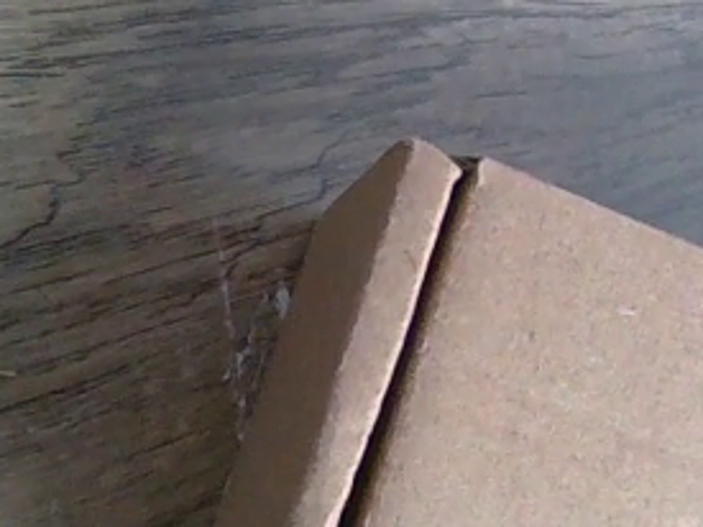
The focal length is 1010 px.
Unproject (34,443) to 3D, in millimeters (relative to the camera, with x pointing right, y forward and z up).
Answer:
(-40, 123, -23)

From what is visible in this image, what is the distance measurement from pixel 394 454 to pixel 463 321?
15 millimetres

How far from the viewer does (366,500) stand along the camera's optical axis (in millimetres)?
97

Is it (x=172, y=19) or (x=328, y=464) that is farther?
(x=172, y=19)

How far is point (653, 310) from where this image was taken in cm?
10.8

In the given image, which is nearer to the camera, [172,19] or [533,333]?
[533,333]

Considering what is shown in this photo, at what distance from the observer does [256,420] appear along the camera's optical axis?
14.0 cm

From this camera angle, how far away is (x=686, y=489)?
108 millimetres

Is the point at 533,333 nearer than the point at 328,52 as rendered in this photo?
Yes

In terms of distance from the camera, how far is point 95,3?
0.125m

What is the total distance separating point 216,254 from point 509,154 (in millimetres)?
66

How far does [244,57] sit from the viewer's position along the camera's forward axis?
14.1cm

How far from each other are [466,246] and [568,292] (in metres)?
0.012

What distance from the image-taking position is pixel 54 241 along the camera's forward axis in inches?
4.84

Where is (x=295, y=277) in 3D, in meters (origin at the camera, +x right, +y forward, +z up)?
(-0.009, 0.151, -0.002)

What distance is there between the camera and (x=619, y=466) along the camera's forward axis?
0.106 m

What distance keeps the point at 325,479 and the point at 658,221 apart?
142 mm

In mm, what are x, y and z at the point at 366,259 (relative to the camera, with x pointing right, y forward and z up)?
(1, 102, 0)

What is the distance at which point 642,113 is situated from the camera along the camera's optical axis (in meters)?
0.211

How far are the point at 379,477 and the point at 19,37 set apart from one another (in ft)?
0.221
